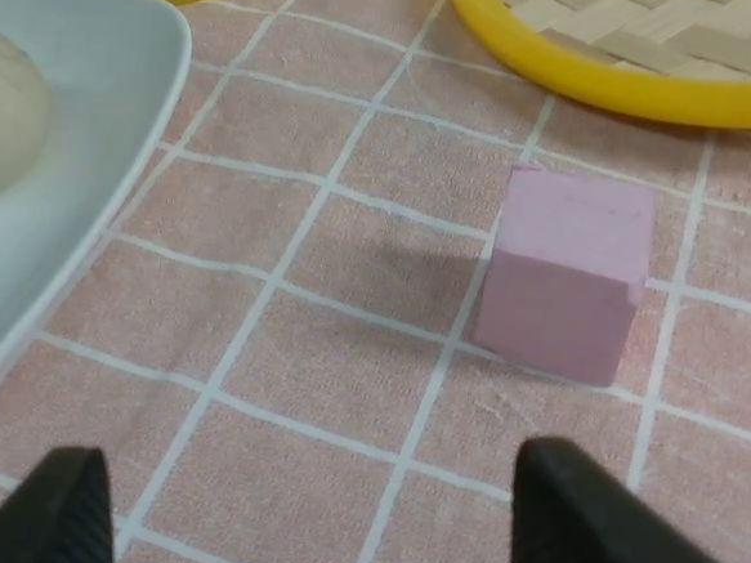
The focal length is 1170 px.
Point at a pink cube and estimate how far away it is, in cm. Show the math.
Position in the image: (566, 278)
Edge pixels: (544, 370), (590, 178)
Apparent size = √((590 - 544)² + (370 - 178)²) = 197 px
Actual size ≈ 4.8 cm
Depth = focal length · actual size / apparent size = 1170 · 4.8 / 197 = 28.5 cm
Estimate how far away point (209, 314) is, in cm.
29.6
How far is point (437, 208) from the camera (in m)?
0.329
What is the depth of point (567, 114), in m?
0.364
